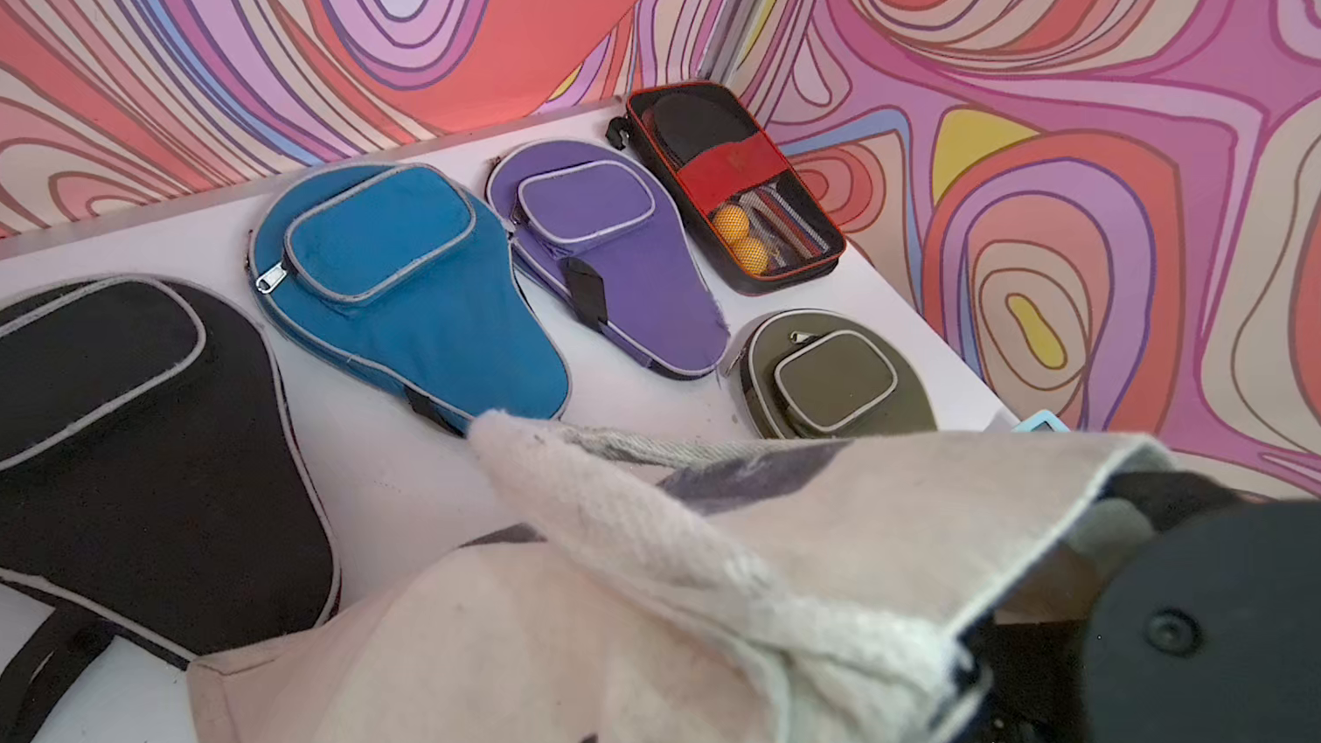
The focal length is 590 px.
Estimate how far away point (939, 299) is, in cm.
73.1
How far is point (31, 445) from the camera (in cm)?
32.7
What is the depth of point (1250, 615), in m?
0.089
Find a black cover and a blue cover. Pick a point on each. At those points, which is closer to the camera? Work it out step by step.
Black cover: at (94, 465), depth: about 34.0 cm
Blue cover: at (380, 253), depth: about 45.5 cm
Compare the depths: 34.0 < 45.5
Answer: black cover
